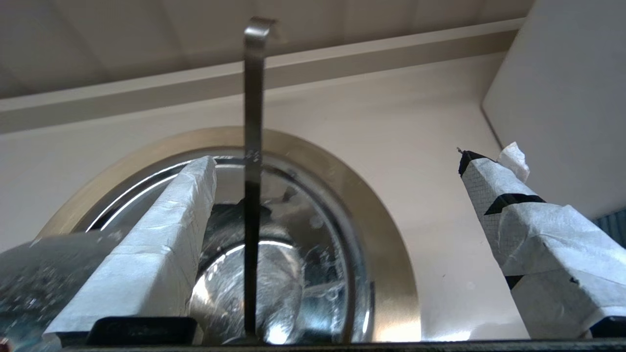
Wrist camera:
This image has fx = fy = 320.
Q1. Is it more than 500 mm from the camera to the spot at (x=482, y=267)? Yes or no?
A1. no

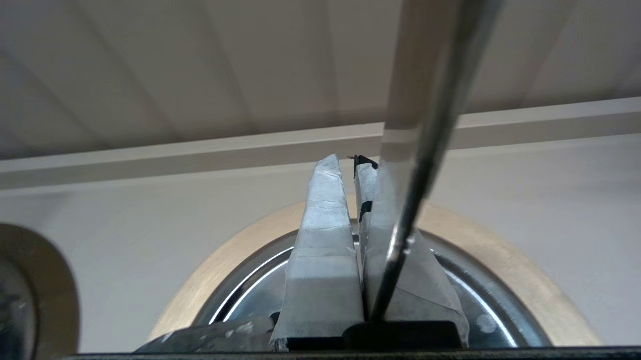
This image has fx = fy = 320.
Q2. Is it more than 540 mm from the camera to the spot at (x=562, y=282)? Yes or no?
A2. no

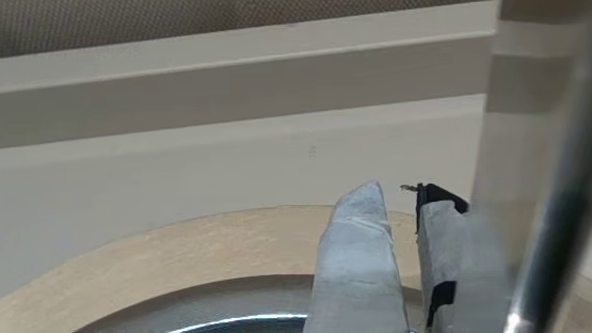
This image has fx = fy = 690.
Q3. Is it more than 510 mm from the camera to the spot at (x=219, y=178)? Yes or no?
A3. no

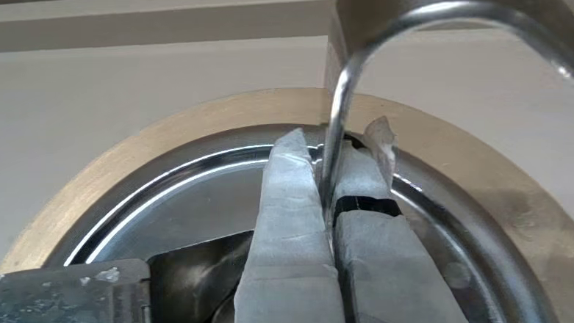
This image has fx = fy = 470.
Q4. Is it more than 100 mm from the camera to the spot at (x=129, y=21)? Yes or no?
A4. yes

